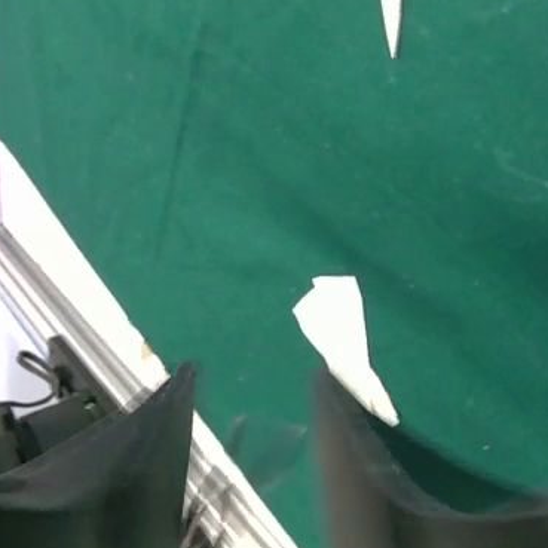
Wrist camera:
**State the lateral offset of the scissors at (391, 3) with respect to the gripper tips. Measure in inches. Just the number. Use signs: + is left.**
-1.9

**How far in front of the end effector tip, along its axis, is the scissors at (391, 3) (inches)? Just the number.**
5.1

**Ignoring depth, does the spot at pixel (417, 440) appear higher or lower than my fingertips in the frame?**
lower

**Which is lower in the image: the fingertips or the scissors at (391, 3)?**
the fingertips

